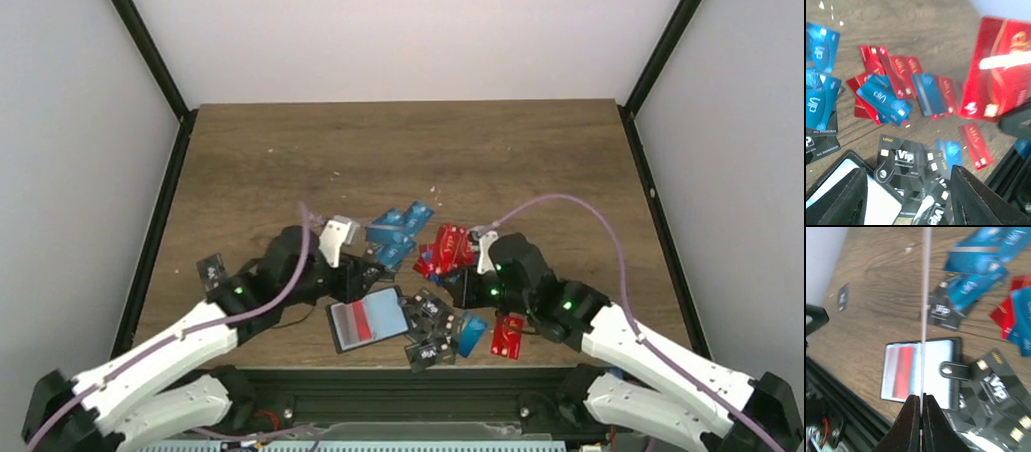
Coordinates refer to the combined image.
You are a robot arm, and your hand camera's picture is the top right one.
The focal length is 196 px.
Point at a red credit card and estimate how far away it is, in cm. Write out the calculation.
Position in the image: (1003, 68)
Edge pixels: (991, 121), (1016, 20)
Size in pixels = √((1016 − 991)² + (121 − 20)²) = 104 px
True size ≈ 8.2 cm
Distance = focal length × true size / size in pixels = 196 × 8.2 / 104 = 15.5 cm
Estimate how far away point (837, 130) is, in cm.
26.0
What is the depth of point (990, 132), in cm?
41.5
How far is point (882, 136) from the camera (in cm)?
28.9
